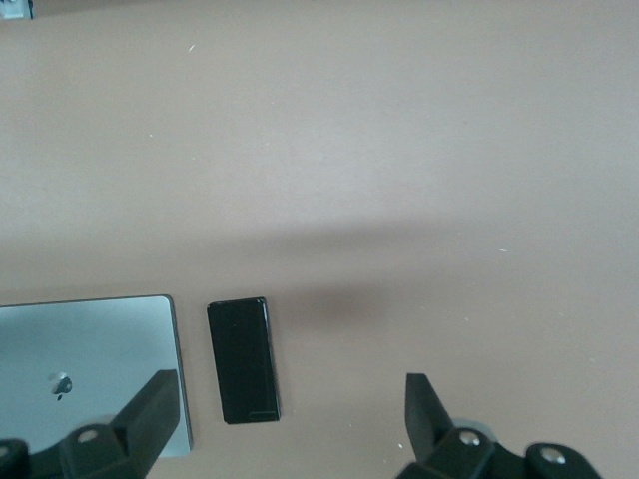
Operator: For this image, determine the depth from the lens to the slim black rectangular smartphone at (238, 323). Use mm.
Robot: 471
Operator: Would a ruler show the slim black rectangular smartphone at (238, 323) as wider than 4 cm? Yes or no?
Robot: Yes
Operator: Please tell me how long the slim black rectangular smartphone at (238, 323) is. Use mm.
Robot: 156
